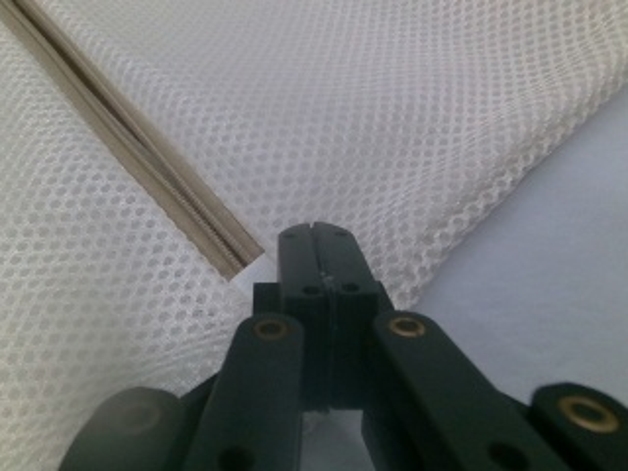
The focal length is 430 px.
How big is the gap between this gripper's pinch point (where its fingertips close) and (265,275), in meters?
0.01

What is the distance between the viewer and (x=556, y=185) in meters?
0.14

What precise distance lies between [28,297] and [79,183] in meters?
0.04

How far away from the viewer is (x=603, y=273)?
0.13 meters

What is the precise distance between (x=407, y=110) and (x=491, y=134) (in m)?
0.03

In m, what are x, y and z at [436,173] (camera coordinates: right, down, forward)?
(0.037, -0.019, 0.133)

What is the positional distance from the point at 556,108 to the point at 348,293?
0.374ft

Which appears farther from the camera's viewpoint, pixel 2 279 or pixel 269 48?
pixel 269 48

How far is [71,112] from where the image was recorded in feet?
0.51

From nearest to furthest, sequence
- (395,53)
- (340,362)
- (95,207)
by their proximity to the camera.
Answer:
(340,362)
(95,207)
(395,53)

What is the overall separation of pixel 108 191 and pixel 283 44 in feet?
0.33

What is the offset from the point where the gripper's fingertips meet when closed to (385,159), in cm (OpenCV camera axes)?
(2.5, -3.3, 3.0)

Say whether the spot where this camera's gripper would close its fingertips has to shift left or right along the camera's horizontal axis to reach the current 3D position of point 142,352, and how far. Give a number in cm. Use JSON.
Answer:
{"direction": "left", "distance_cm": 3.9}

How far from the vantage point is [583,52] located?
0.17 metres

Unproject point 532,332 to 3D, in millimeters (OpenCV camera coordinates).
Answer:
(61, 27, 125)

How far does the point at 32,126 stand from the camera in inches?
6.00

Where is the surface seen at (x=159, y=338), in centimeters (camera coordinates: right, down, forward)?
(-3.7, 2.4, 9.8)

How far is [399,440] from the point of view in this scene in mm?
65

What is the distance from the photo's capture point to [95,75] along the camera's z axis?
0.556ft

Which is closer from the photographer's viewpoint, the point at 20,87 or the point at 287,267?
the point at 287,267

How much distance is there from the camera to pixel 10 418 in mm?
86

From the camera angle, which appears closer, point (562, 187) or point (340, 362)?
point (340, 362)

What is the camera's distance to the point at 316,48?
18.0cm

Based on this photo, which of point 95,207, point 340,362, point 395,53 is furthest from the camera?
point 395,53

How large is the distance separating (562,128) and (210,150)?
114 millimetres

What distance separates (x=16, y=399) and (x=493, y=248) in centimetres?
12.8

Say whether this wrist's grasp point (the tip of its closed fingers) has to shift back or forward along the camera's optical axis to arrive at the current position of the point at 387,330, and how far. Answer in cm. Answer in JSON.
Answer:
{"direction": "back", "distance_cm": 4.2}
